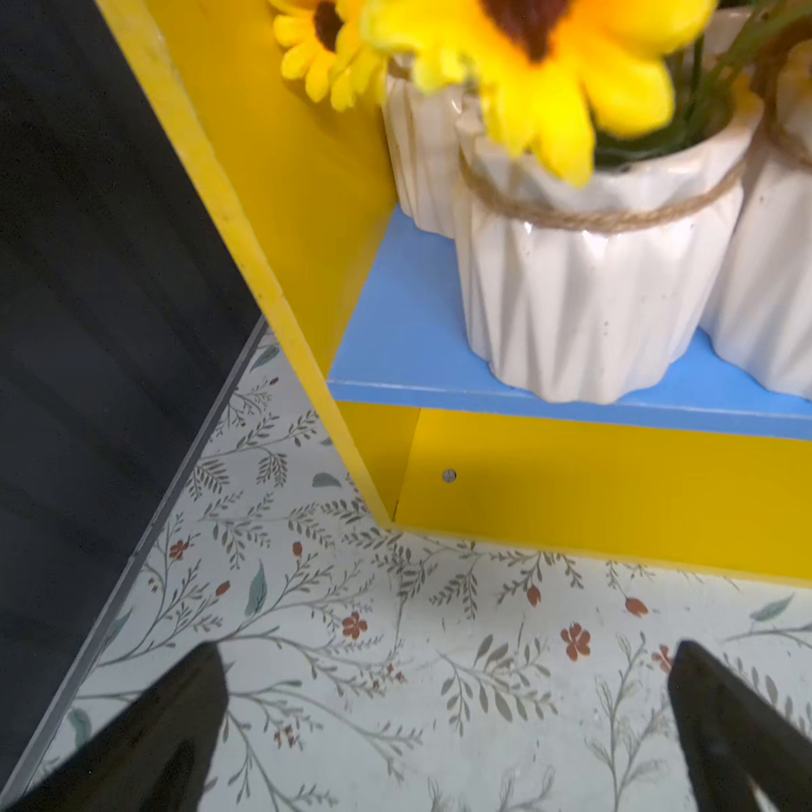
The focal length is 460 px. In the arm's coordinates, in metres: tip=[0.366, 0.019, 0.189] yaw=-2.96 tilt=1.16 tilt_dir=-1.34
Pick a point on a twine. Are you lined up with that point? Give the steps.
Twine: pixel (603, 221)
Going straight down, the gripper lands at: (479, 746)
Offset right in the image ≈ 0.045 m
Offset up in the image ≈ 0.087 m
Image right, in the arm's axes = (cos(yaw), sin(yaw)) = (cos(-2.96), sin(-2.96)) = (-0.984, -0.181)
Image up, in the arm's axes = (-sin(yaw), cos(yaw)) = (0.181, -0.984)
Move = offset right × image right + offset up × image up = 0.045 × (-0.984, -0.181) + 0.087 × (0.181, -0.984) = (-0.029, -0.094) m
Goal = tip + move = (0.366, 0.019) + (-0.029, -0.094) = (0.337, -0.075) m
Length of the move = √((-0.029)² + (-0.094)²) = 0.098 m
Lined up (within 0.02 m)? 0.098 ≥ 0.02, so no
